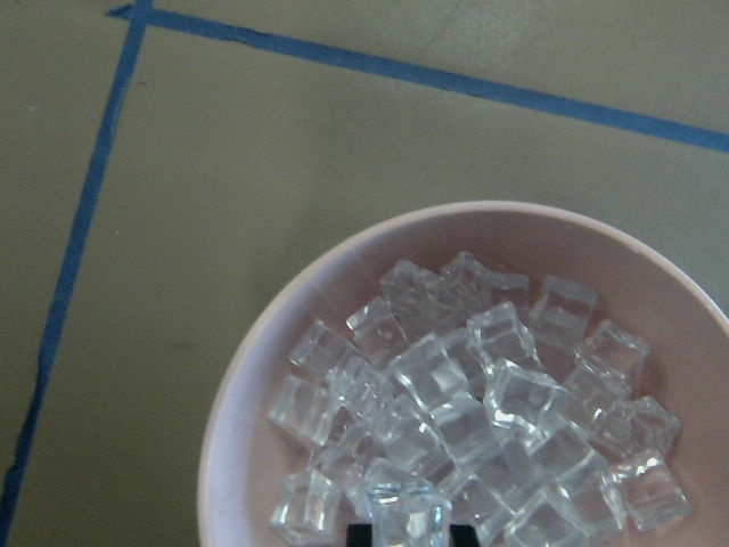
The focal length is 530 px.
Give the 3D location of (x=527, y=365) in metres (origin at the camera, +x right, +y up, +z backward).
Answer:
(0.069, -0.040, -0.225)

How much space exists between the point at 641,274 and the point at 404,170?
5.29 inches

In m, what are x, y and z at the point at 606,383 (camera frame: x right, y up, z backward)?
(0.102, -0.048, -0.224)

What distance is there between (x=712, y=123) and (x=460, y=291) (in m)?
0.18

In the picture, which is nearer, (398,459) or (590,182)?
(398,459)

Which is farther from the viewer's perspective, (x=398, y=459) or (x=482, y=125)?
(x=482, y=125)

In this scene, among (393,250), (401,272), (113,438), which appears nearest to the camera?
(393,250)

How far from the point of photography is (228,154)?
0.947 ft

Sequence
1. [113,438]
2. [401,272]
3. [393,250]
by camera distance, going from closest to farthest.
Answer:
[393,250] < [401,272] < [113,438]

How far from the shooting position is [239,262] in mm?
285

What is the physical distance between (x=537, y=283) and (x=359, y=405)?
3.69 inches

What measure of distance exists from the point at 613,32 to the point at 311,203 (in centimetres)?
19.1

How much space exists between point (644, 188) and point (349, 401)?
7.65 inches

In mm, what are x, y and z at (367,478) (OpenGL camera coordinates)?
(1, -87, -221)

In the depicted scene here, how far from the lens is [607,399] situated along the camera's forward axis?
224 mm

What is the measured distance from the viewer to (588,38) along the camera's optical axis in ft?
0.95

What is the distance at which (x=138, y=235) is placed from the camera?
0.29 meters

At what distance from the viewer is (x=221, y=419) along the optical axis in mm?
184

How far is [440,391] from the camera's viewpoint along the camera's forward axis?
0.22 meters

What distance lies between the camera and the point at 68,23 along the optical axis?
29.5cm

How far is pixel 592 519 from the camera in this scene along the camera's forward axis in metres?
0.22

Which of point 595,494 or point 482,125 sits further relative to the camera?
point 482,125

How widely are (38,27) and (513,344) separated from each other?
1.010 ft
